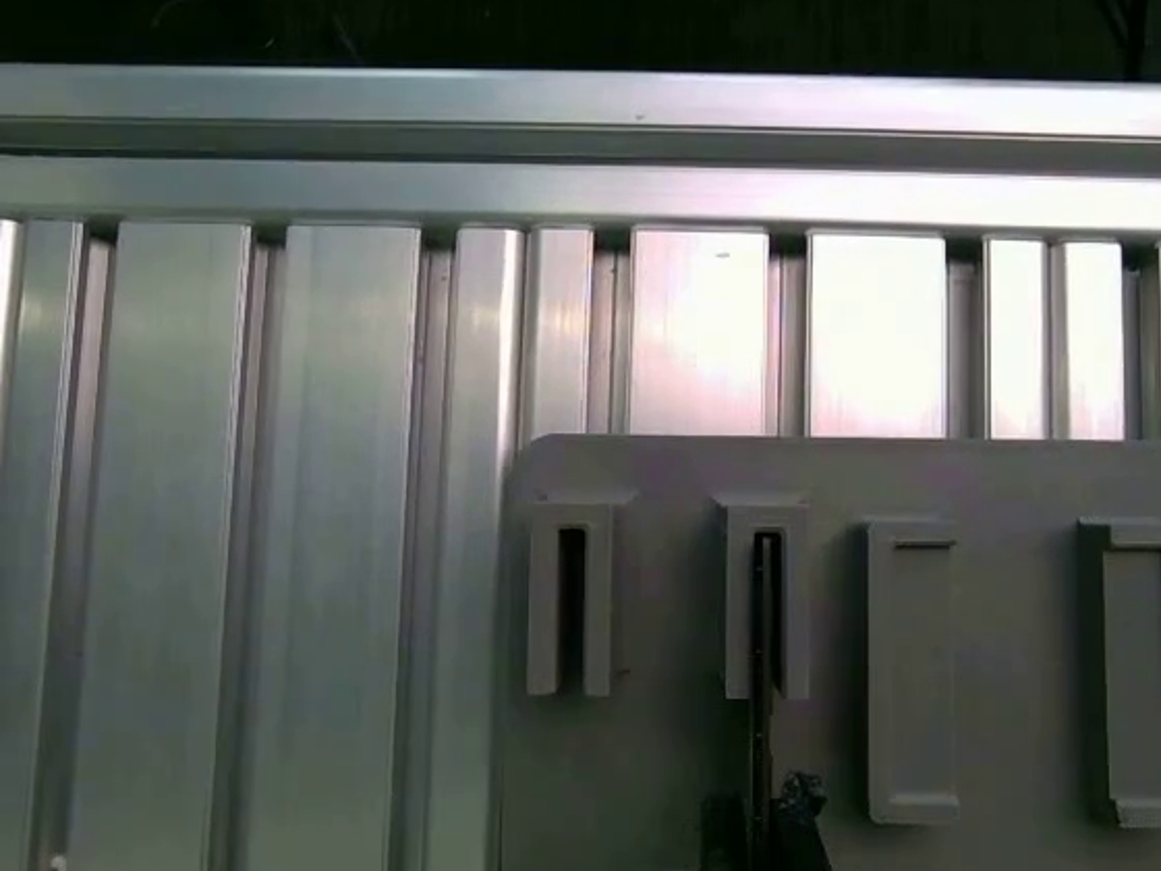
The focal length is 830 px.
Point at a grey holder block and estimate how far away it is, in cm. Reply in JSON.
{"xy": [1141, 589], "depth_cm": 16.6}
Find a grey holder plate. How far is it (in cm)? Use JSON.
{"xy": [1039, 662], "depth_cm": 17.2}
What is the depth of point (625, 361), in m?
0.184
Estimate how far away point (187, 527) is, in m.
0.178
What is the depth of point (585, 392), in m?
0.181
